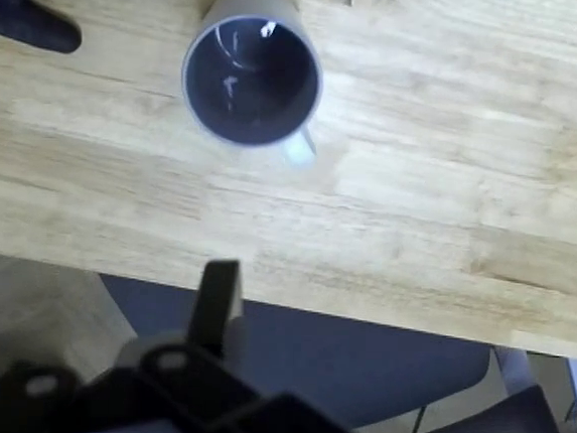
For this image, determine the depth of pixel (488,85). The depth is 57.7 centimeters.
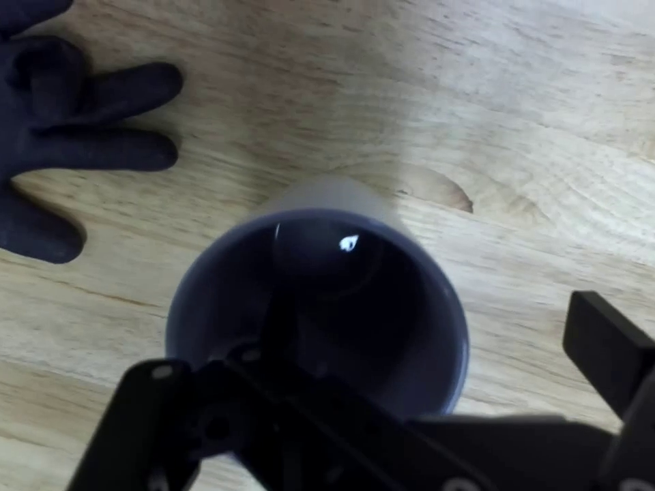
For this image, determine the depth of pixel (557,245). The depth is 25.8 centimeters.
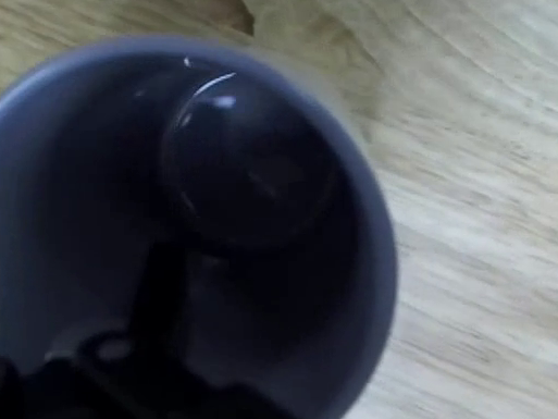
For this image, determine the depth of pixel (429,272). The depth is 26.8 centimeters.
